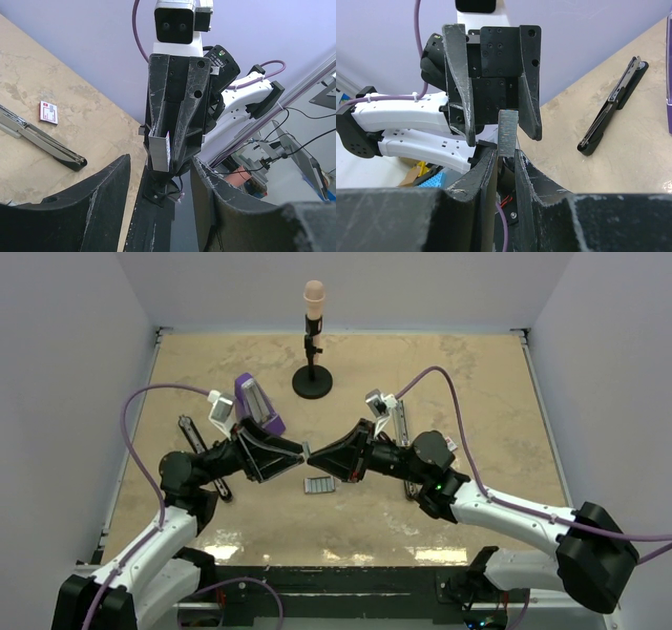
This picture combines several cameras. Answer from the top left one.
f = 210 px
Prompt: will need to grip the pink-and-white card located at [48, 112], how wide is it
Give it in centimetres. No need to be exact.
Response: 4

Prompt: So how far away from us is the pink-and-white card located at [48, 112] in this picture, in centimetres? No need to be exact.
Response: 50

